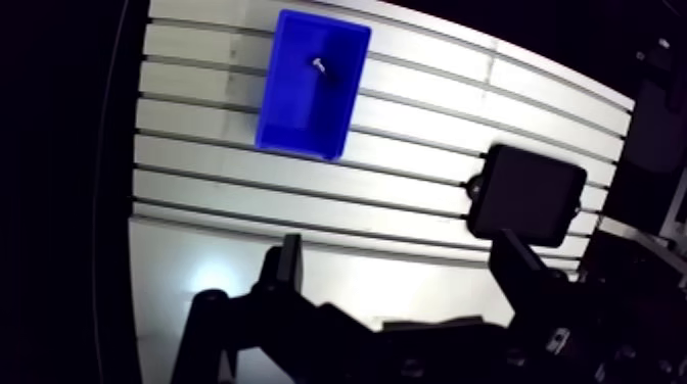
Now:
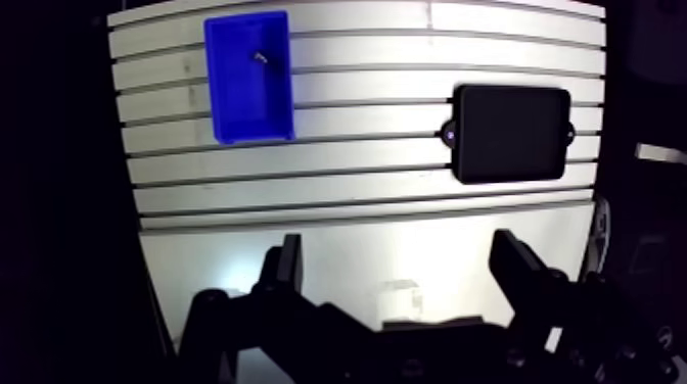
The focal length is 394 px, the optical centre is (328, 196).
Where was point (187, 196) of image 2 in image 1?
[194, 191]
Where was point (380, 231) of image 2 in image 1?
[386, 267]
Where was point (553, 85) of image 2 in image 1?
[574, 162]
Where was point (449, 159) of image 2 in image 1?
[467, 211]
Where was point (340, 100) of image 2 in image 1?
[386, 131]
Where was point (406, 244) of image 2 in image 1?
[406, 284]
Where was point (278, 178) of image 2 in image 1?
[299, 194]
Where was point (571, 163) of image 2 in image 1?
[570, 236]
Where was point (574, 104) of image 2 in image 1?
[587, 183]
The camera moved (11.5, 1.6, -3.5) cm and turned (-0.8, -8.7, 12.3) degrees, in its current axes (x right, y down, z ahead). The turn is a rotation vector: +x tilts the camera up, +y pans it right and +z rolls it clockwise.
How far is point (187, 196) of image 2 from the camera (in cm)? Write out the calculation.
Match in image 1: (194, 191)
Lens distortion: too large to triangulate
Estimated depth ≈ 57.7 cm
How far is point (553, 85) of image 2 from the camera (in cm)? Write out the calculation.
Match in image 1: (574, 162)
Lens distortion: too large to triangulate
Estimated depth ≈ 53.5 cm
